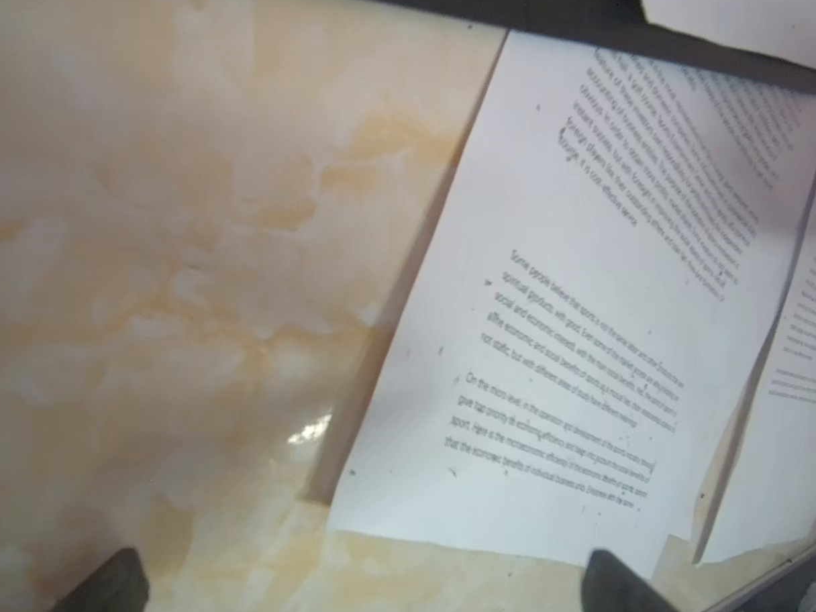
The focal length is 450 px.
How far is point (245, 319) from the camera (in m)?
0.104
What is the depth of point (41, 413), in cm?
8.8
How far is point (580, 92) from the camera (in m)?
0.141
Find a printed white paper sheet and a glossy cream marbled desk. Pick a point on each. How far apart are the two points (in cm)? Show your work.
Printed white paper sheet: pixel (568, 333), depth ≈ 16.3 cm
Glossy cream marbled desk: pixel (82, 266), depth ≈ 8.6 cm
Offset in the image plane ≈ 13.0 cm
Depth offset = 16.3 - 8.6 = 7.7 cm
Straight-line distance = sqrt(offset in the image plane^2 + depth offset^2) = sqrt(13.0^2 + 7.7^2) = 15.1 cm
